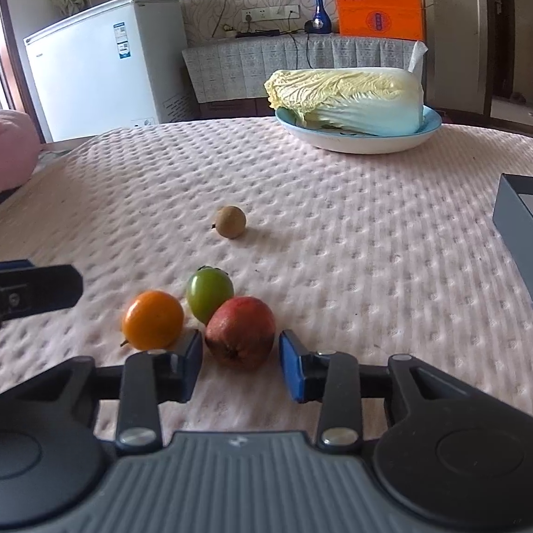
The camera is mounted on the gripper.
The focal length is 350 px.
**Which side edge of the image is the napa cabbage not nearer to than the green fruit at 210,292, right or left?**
Left

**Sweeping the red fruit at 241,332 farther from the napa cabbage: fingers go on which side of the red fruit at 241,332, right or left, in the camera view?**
Right

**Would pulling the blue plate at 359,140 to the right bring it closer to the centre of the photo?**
No

